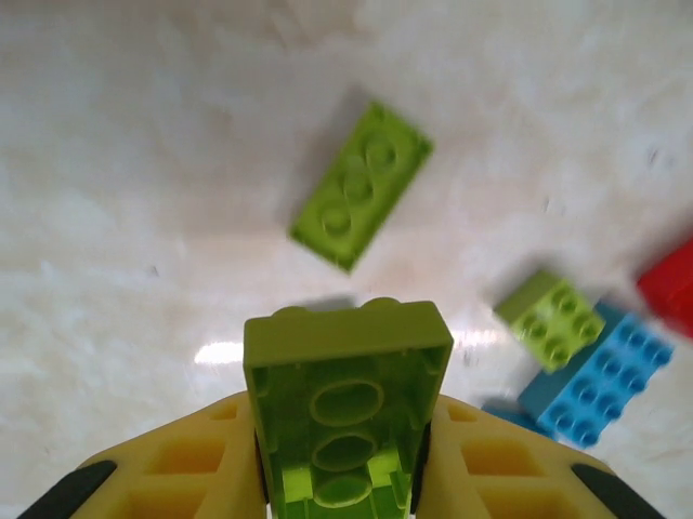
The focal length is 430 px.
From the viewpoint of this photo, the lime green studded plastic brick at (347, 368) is 69mm away.
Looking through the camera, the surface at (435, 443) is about 70mm away.
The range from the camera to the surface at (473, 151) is 182mm.
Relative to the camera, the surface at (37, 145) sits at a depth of 170mm.
